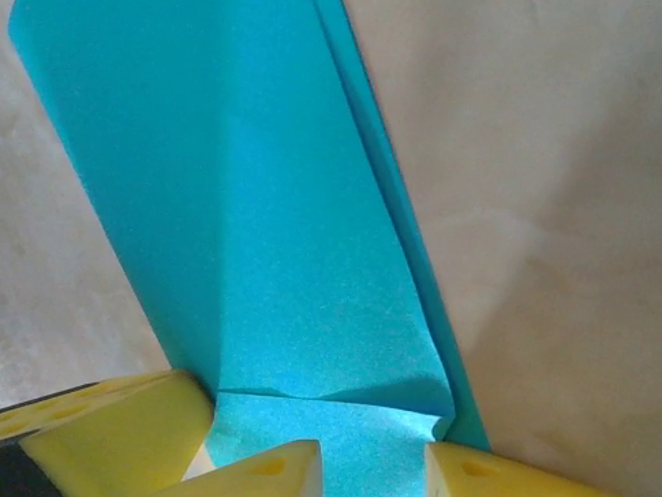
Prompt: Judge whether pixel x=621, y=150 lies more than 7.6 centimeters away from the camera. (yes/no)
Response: no

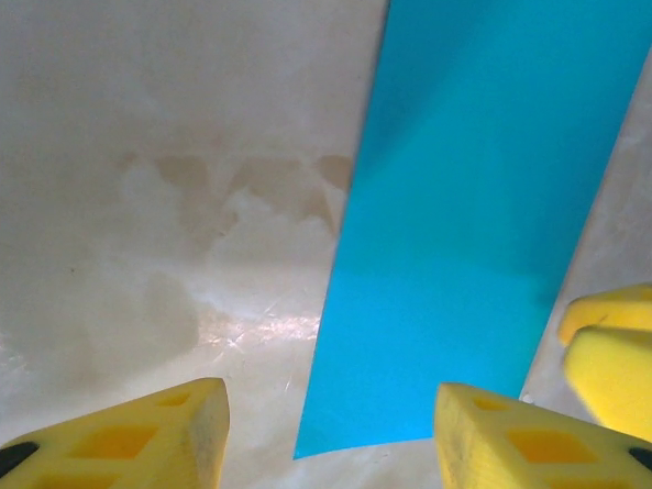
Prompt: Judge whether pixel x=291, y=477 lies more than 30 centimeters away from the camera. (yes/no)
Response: no

